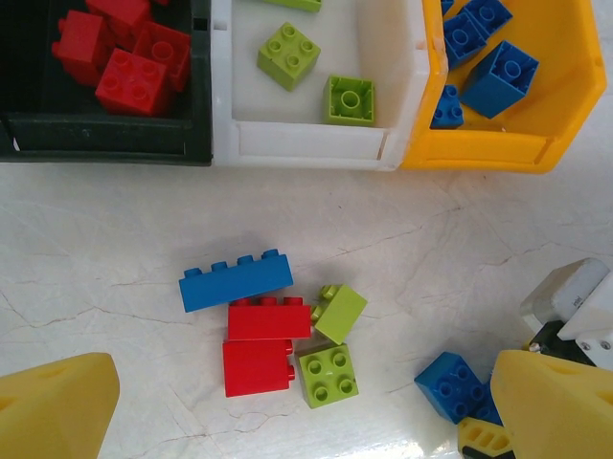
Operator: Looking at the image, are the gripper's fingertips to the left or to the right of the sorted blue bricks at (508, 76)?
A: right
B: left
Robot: B
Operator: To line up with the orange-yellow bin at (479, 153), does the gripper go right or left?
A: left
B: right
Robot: B
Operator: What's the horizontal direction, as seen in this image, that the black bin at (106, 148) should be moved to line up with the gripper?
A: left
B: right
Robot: B
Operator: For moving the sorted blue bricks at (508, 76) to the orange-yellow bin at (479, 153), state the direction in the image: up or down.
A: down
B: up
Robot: A
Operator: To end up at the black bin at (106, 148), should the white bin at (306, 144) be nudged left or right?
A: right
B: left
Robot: B
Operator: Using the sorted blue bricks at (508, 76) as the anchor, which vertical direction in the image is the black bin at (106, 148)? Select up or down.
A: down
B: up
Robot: A
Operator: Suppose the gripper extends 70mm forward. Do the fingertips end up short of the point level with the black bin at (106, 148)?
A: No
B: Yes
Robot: B
